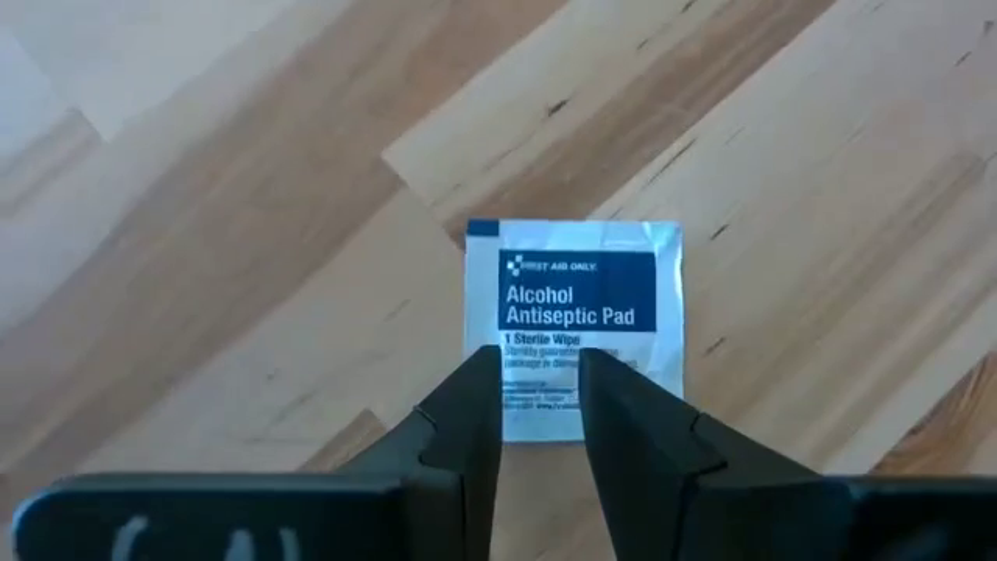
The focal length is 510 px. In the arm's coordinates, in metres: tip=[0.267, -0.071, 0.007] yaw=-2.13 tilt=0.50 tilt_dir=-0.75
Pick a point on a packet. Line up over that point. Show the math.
Packet: pixel (572, 282)
Going straight down, the gripper lands at: (542, 372)
Gap right in the image ~ 0.008 m
Gap up in the image ~ 0.020 m
Image right, in the arm's axes = (cos(yaw), sin(yaw)) = (cos(-2.13), sin(-2.13)) = (-0.531, -0.848)
Image up, in the arm's axes = (-sin(yaw), cos(yaw)) = (0.848, -0.531)
Move = gap right * image right + gap up * image up = 0.008 * (-0.531, -0.848) + 0.020 * (0.848, -0.531) = (0.013, -0.017) m
Goal = tip + move = (0.267, -0.071) + (0.013, -0.017) = (0.280, -0.088) m
Distance to move = sqrt(0.013**2 + (-0.017)**2) = 0.021 m
Lined up before moving (within 0.02 m)? 0.021 >= 0.02, so no
